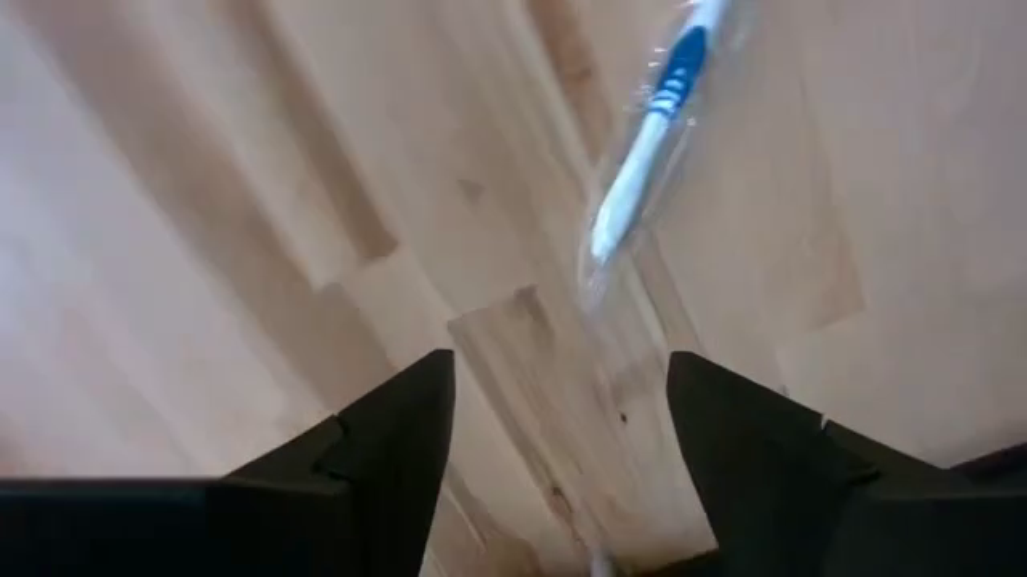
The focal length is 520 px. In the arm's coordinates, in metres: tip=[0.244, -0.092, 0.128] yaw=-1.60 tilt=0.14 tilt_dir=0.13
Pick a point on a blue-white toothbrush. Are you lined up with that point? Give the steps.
Blue-white toothbrush: pixel (621, 205)
Going straight down, the gripper lands at: (547, 278)
Error right in the picture ≈ 0.030 m
Error up in the picture ≈ 0.032 m
Picture right, in the arm's axes = (cos(yaw), sin(yaw)) = (cos(-1.60), sin(-1.60)) = (-0.029, -1.000)
Picture up, in the arm's axes = (-sin(yaw), cos(yaw)) = (1.000, -0.029)
Move = error right × picture right + error up × picture up = 0.030 × (-0.029, -1.000) + 0.032 × (1.000, -0.029) = (0.031, -0.031) m
Target = tip + move = (0.244, -0.092) + (0.031, -0.031) = (0.275, -0.123) m
Distance to move = √(0.031² + (-0.031)²) = 0.044 m
Lined up (within 0.02 m)? 0.044 ≥ 0.02, so no
